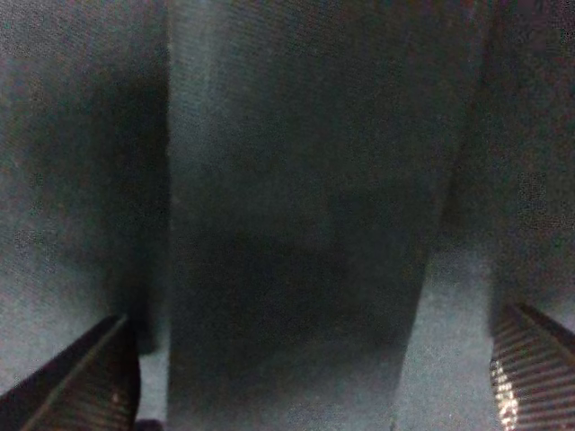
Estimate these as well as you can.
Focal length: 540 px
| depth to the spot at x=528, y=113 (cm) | 11.4 |
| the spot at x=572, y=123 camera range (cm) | 11.5 |
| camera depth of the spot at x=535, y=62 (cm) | 11.0 |
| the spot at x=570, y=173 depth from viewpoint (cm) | 11.9 |
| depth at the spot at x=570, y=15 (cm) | 10.7 |
